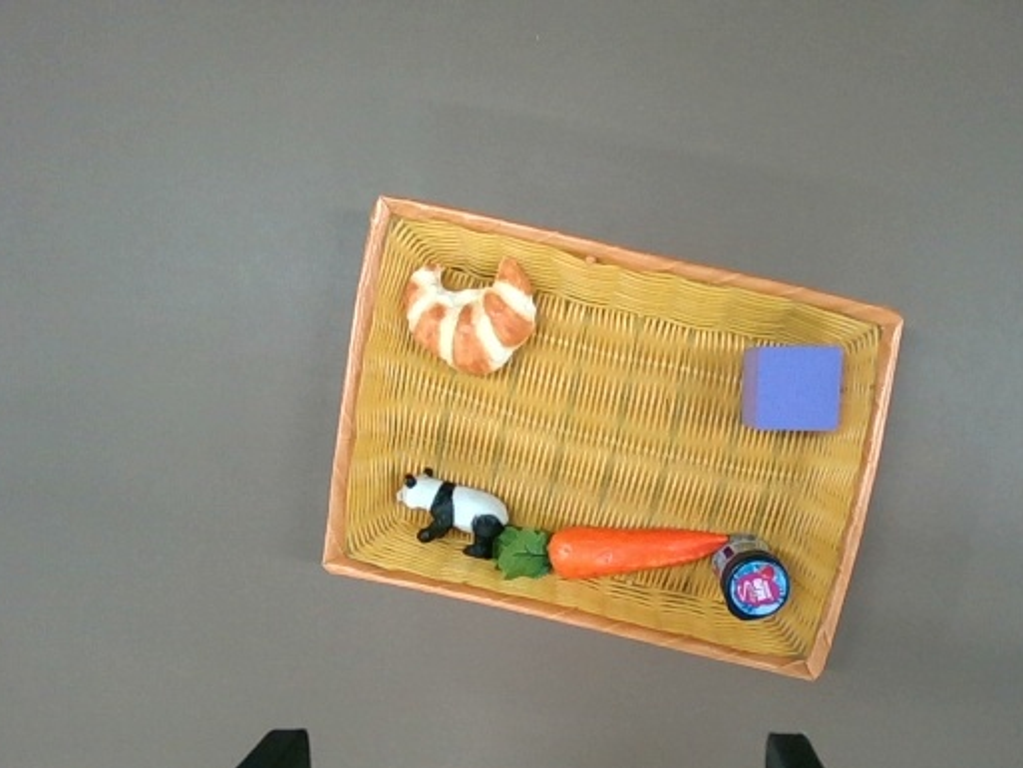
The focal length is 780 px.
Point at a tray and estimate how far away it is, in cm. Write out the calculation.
Location: (609, 423)
Edge pixels: (345, 379), (868, 497)
Size in the image = √((868 - 345)² + (497 - 379)²) = 536 px
True size ≈ 40.2 cm
Depth = focal length · true size / size in the image = 780 · 40.2 / 536 = 58.5 cm
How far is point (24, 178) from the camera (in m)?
0.631
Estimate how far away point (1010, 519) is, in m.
0.640
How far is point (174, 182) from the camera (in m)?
0.628
